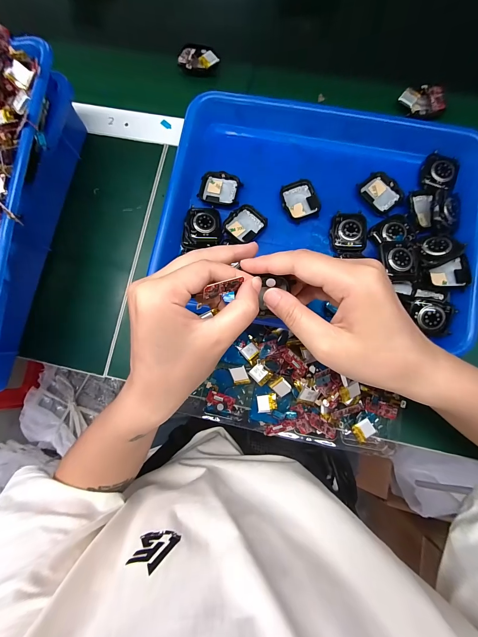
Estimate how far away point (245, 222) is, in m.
0.293
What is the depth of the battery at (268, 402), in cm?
29.5
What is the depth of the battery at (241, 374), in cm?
28.9
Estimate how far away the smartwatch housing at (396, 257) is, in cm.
27.9
